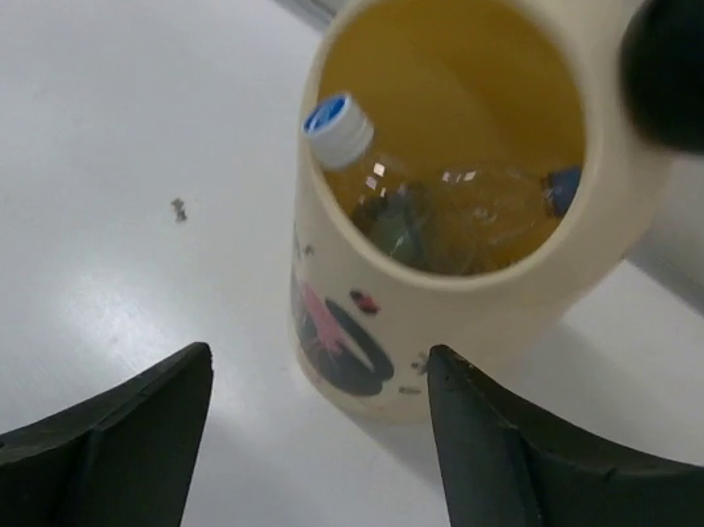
- blue cap (x, y): (338,131)
